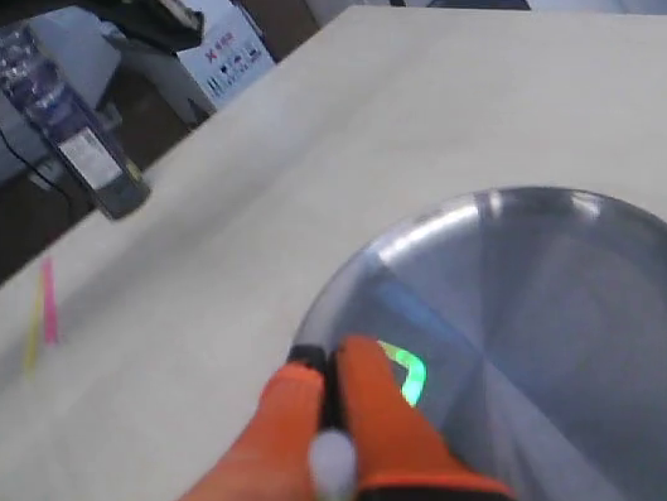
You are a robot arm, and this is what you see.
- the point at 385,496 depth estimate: 0.07 metres
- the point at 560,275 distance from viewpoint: 0.37 metres
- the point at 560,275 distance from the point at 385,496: 0.32 metres
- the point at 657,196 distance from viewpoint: 0.38 metres
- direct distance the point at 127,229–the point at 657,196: 0.57 metres
